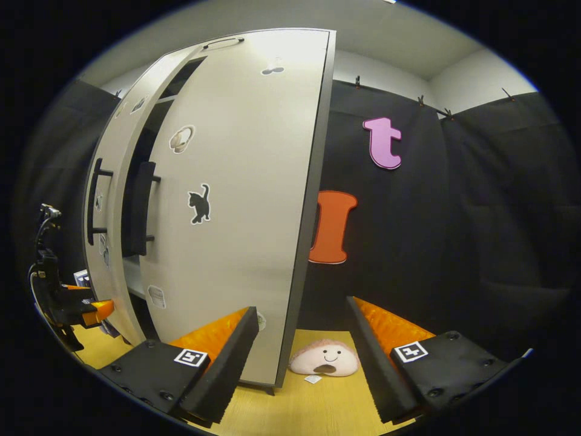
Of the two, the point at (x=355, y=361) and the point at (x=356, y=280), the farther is the point at (x=356, y=280).
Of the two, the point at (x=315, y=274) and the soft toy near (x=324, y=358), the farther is the point at (x=315, y=274).
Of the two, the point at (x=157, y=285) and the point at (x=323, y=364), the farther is the point at (x=323, y=364).
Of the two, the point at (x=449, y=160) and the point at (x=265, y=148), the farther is the point at (x=449, y=160).
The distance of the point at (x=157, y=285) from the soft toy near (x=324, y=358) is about 51.6 centimeters.
